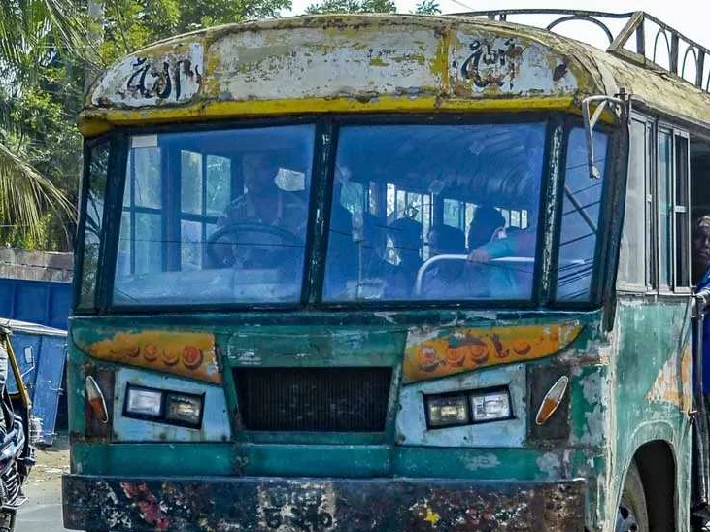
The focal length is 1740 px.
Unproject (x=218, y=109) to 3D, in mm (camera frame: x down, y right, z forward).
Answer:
(-698, -609, 7799)

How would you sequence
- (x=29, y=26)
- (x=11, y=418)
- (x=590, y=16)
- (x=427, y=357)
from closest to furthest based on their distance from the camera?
(x=427, y=357), (x=590, y=16), (x=11, y=418), (x=29, y=26)

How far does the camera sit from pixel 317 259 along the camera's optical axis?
7.59 meters

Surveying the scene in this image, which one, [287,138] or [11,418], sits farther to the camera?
[11,418]

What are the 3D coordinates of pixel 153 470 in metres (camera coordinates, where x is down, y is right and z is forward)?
(0.91, -0.89, 7.70)

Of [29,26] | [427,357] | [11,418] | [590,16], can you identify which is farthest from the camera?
[29,26]

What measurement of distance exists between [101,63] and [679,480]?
17.8m

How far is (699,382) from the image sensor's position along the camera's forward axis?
8.93 meters

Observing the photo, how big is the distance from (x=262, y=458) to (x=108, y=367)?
868mm

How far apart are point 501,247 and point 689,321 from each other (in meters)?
1.81

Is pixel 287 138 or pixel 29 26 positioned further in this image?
pixel 29 26

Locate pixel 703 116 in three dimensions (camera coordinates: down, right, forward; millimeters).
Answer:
(-783, 1818, 9041)

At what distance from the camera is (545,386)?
23.5ft

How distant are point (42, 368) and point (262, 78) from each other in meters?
15.2

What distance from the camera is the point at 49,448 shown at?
24.0 metres

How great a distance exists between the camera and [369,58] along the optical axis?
7622 millimetres

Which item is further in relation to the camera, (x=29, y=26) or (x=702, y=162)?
(x=29, y=26)

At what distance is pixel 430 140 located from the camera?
7.54 m

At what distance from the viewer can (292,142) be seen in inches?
304

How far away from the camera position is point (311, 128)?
770 centimetres

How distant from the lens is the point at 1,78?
33.4 meters

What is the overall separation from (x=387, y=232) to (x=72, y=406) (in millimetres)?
1641

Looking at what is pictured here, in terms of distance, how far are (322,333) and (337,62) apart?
1.20 metres
